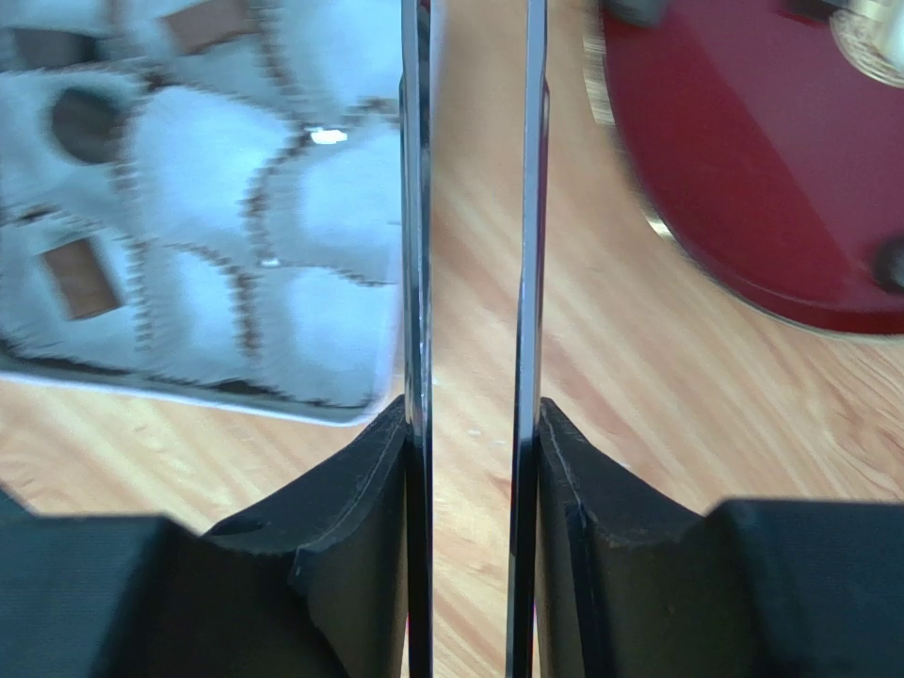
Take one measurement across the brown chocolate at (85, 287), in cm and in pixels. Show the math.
True span ≈ 3.4 cm
Opposite edges: (66, 244), (97, 314)
Span in pixels = sqrt((97 - 66)^2 + (314 - 244)^2) = 77 px
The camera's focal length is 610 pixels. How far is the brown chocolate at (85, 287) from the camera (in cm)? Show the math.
Distance from the camera = focal length * true span / span in pixels = 610 * 3.4 / 77 = 26.9 cm
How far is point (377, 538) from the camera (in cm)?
8.0
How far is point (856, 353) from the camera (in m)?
0.311
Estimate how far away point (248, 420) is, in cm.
31.5
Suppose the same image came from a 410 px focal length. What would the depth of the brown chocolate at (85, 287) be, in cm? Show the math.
Distance from the camera = focal length * true span / span in pixels = 410 * 3.4 / 77 = 18.1 cm
